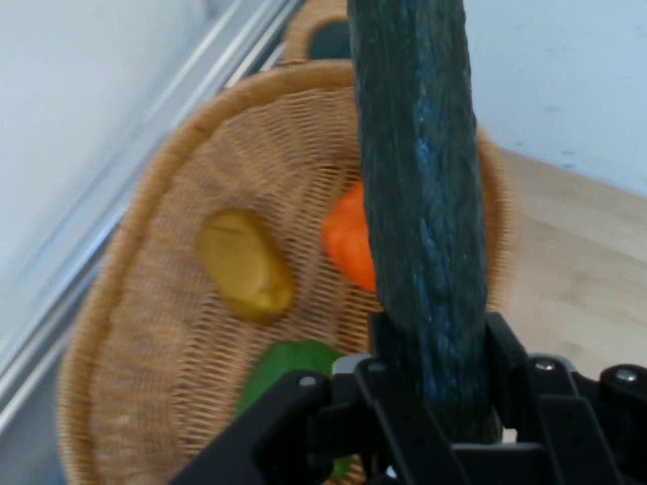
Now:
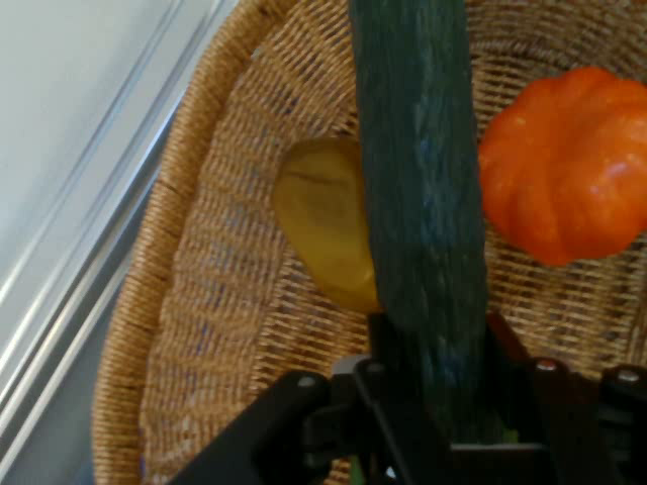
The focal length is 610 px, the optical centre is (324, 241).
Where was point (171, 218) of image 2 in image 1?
[126, 251]
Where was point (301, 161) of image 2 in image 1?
[215, 217]
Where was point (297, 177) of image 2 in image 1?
[211, 227]
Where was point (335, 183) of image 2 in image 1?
[234, 230]
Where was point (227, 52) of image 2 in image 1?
[174, 151]
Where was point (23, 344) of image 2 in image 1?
out of view
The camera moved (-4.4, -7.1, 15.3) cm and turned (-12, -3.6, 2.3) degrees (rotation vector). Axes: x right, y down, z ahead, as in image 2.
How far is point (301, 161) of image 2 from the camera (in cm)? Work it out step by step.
Same point in image 1: (215, 217)
Lens distortion: small
With the camera's turn undone = (215, 217) rotated by (12, 3.6, -2.3) degrees = (248, 91)
Disparity in y = 91 - 161 = -70 px
Pixels from centre = 91 - 241 = -150 px
Depth = (focal length * move down - pixels from centre * move ahead) / disparity = (610 * (-7.1) - (-150) * 15.3) / (-70) = (-4331 - (-2295)) / (-70) = -2036 / (-70) = 29.1 cm
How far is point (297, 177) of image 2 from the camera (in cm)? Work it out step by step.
Same point in image 1: (211, 227)
Lens distortion: small
With the camera's turn undone = (211, 227) rotated by (12, 3.6, -2.3) degrees = (245, 101)
Disparity in y = 101 - 177 = -76 px
Pixels from centre = 101 - 241 = -140 px
Depth = (focal length * move down - pixels from centre * move ahead) / disparity = (610 * (-7.1) - (-140) * 15.3) / (-76) = (-4331 - (-2142)) / (-76) = -2189 / (-76) = 28.8 cm
